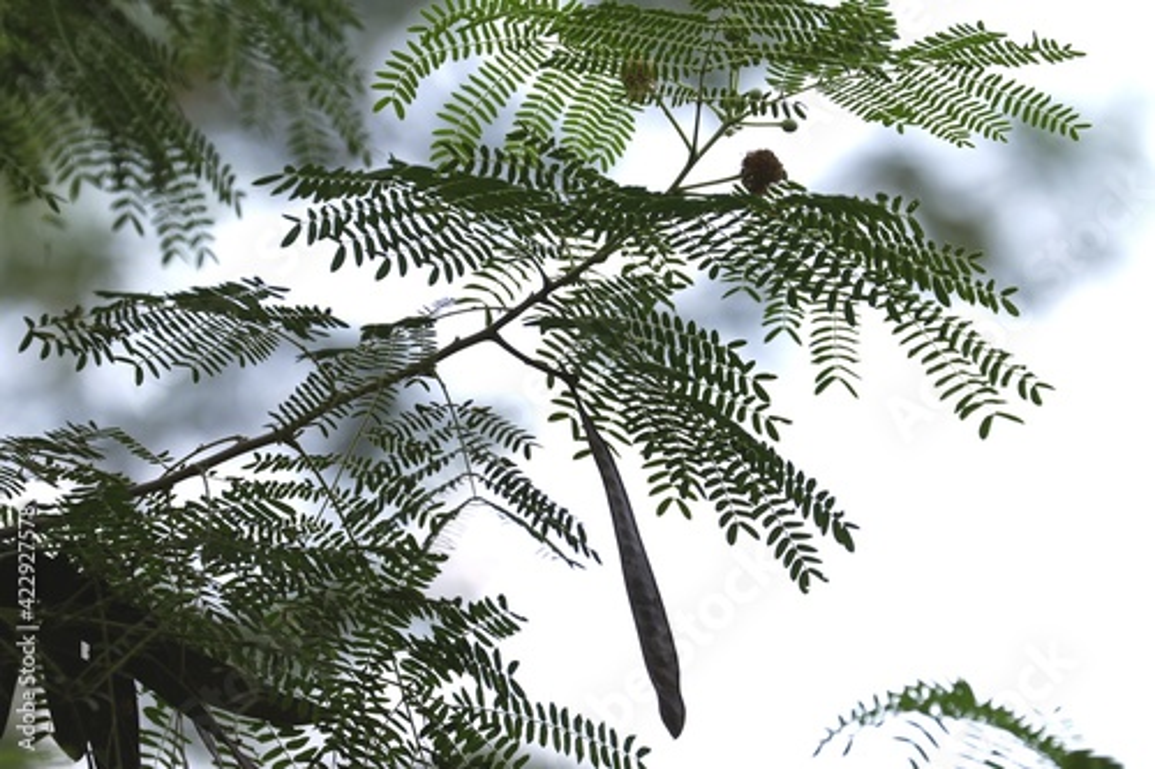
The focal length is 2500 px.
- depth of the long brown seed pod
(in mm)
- Maybe 1072 mm.
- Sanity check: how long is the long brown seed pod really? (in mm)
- Around 151 mm long.
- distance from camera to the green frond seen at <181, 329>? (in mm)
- 1204 mm or so.
